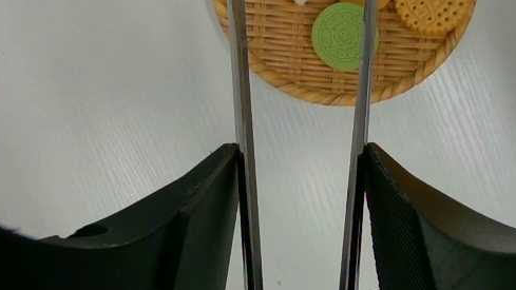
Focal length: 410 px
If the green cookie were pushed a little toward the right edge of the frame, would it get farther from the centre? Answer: yes
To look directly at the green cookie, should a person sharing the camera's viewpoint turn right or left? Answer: right
